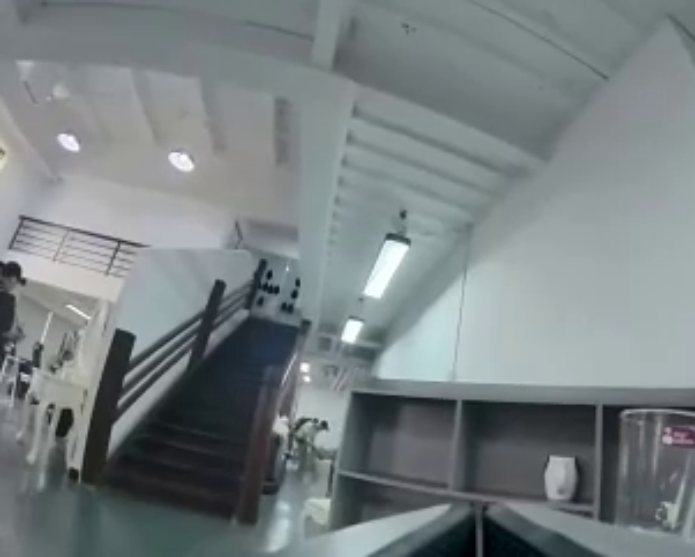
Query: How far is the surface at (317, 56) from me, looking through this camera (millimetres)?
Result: 1642 millimetres or so.
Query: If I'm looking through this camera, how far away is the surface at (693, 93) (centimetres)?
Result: The surface at (693, 93) sits about 75.1 centimetres away.
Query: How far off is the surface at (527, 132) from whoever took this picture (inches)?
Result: The camera is 70.1 inches from the surface at (527, 132).
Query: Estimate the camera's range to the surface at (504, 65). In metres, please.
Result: 1.551 metres.
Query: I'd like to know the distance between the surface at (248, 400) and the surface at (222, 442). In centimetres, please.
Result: The distance is about 91.6 centimetres.
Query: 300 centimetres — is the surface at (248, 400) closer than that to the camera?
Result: Nope.
